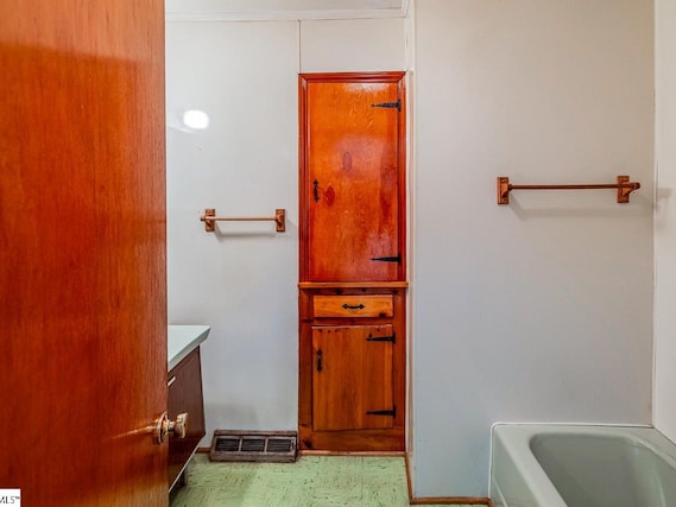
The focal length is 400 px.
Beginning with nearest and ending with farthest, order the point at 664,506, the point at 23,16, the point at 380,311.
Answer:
the point at 23,16 < the point at 664,506 < the point at 380,311

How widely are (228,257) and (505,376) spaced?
1.61 m

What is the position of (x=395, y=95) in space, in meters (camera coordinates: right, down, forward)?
(0.33, -0.90, 2.27)

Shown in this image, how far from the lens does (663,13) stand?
1675 millimetres

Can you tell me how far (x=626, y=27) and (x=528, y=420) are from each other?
182cm

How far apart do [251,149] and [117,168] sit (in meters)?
1.71

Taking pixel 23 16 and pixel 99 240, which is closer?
pixel 23 16

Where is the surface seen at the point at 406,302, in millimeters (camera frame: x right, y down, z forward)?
(384, 270, 2198)

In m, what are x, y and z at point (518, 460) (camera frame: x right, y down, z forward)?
(0.71, 0.81, 1.55)

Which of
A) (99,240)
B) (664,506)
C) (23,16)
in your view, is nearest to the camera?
(23,16)

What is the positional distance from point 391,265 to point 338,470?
3.77 feet

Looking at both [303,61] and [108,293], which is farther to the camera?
[303,61]

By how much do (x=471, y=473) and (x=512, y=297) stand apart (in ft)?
2.76

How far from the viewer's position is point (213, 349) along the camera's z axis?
7.80 ft

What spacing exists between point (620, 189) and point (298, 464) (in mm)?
2103

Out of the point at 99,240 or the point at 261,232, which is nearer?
the point at 99,240

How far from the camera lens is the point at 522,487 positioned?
4.83 feet

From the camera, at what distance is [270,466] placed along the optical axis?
216 centimetres

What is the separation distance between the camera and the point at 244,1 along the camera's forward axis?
2167 millimetres

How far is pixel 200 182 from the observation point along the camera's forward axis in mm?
2343

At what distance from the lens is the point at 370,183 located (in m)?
2.28

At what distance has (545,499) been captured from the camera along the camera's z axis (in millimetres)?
1308

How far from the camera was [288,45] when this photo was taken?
7.51 feet
